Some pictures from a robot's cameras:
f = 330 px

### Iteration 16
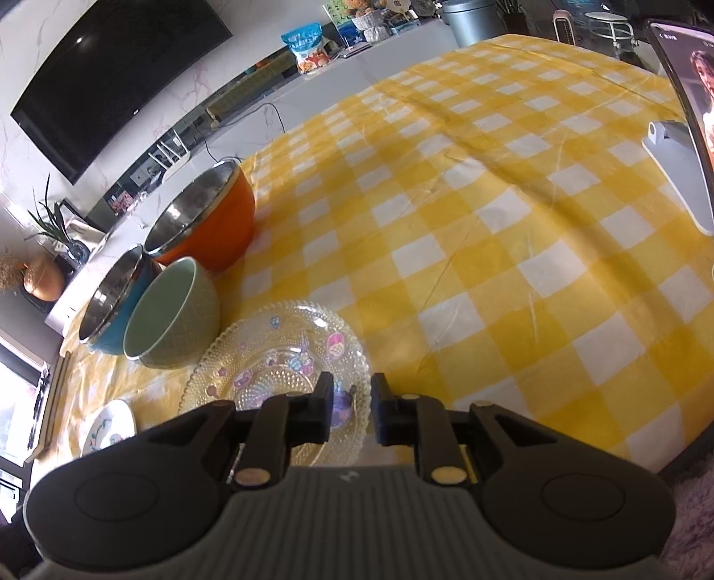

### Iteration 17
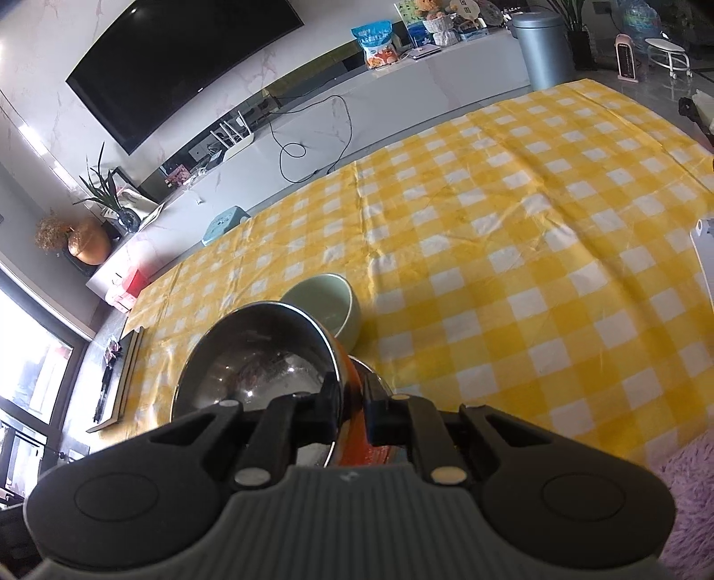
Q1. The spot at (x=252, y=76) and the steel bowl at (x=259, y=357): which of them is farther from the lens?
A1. The spot at (x=252, y=76)

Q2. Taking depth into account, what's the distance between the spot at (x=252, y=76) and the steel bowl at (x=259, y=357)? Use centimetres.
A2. 172.4 cm

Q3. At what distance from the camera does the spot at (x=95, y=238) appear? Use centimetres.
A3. 176.3 cm

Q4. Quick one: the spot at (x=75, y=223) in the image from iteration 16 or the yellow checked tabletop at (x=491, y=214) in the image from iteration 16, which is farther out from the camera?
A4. The spot at (x=75, y=223) in the image from iteration 16

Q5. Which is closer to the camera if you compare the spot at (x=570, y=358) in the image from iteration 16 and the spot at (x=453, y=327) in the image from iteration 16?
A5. The spot at (x=570, y=358) in the image from iteration 16

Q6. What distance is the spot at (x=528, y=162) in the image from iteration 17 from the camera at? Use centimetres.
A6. 36.1 cm

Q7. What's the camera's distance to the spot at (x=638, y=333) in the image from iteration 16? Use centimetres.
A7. 11.3 cm

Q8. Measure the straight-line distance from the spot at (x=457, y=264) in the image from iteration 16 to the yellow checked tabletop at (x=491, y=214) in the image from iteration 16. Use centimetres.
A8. 4.5 cm

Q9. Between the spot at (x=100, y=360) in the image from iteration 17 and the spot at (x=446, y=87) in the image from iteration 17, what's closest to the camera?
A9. The spot at (x=446, y=87) in the image from iteration 17

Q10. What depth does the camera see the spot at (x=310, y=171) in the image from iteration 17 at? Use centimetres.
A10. 154.6 cm

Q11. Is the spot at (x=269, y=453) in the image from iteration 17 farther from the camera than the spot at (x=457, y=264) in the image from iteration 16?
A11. No

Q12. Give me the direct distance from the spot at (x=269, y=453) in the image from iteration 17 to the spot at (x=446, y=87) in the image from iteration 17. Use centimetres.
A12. 163.8 cm

